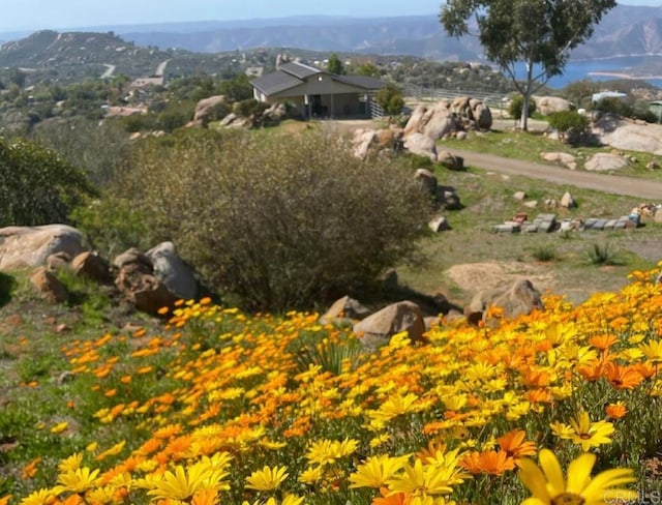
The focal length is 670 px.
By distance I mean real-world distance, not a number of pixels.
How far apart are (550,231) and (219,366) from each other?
17166 mm

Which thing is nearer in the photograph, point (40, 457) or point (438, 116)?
point (40, 457)

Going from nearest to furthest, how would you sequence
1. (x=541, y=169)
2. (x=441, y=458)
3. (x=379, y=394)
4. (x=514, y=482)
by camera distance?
(x=441, y=458)
(x=514, y=482)
(x=379, y=394)
(x=541, y=169)

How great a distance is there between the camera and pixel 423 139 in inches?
1163

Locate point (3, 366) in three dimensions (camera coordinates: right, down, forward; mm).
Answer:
(-4147, 1448, 8484)

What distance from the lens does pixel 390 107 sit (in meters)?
42.2

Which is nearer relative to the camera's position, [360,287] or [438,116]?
[360,287]

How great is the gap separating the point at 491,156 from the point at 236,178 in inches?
802

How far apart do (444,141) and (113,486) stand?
32.1 m

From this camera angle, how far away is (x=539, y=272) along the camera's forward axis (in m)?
15.5

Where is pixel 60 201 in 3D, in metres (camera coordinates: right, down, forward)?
(-6.55, -1.24, 16.22)

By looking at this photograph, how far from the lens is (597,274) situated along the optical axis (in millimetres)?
14789

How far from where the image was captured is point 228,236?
39.1 feet

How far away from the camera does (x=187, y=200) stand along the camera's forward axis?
12.7 metres

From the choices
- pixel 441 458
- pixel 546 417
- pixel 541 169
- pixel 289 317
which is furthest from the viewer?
pixel 541 169

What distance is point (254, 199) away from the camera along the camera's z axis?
38.7 ft

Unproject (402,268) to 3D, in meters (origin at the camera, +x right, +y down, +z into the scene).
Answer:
(1.79, 0.40, 16.64)

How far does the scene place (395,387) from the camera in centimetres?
304

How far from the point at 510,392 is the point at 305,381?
1673 mm

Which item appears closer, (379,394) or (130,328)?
(379,394)

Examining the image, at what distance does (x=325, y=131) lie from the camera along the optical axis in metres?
15.1

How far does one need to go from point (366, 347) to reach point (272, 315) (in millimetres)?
4319

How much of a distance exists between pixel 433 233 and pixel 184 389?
16.6 meters
